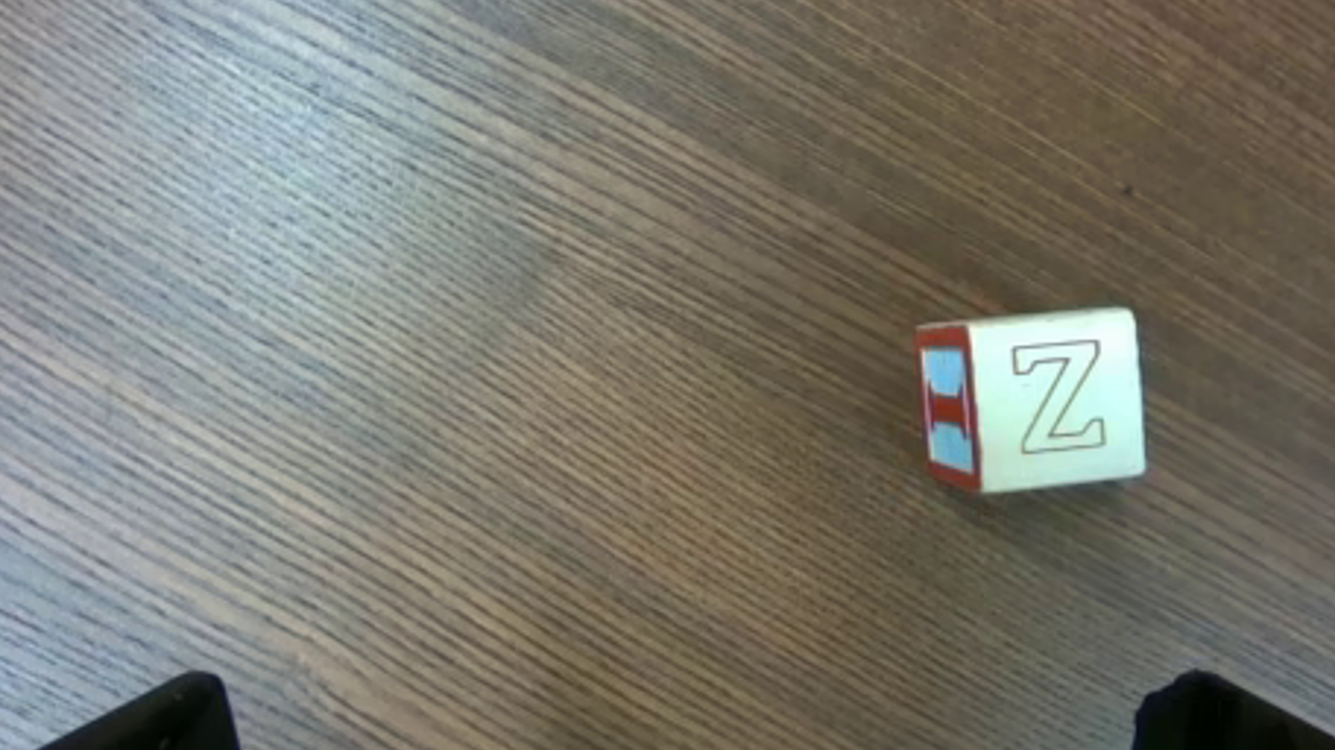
**Question:** How wide is the pale cube at pixel (1031, 376) from the gripper's point of view? Use millimetres.
**Answer:** 38 millimetres

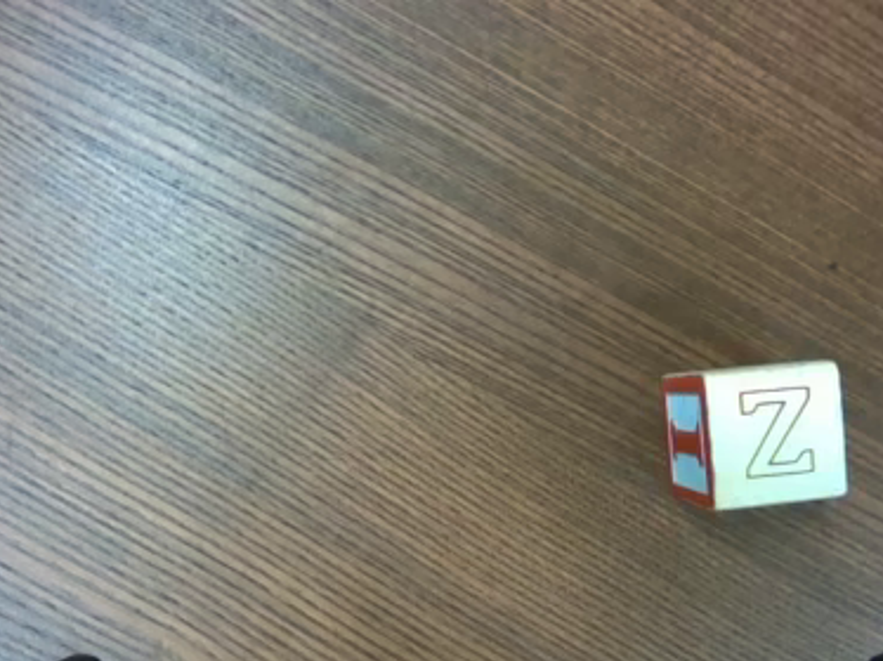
**Question:** How wide is the blue-faced cube at pixel (754, 414) from the gripper's point of view? Use millimetres.
**Answer:** 38 millimetres

